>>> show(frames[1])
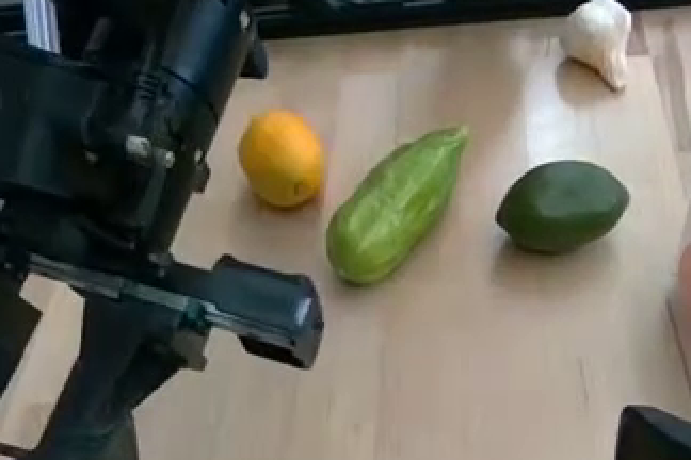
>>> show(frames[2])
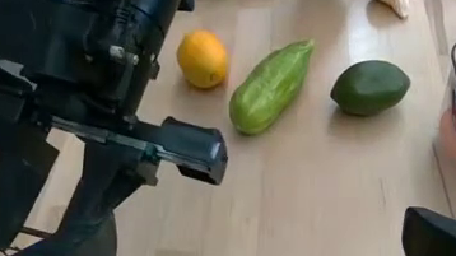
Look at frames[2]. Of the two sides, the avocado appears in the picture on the right.
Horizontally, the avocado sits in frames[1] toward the right.
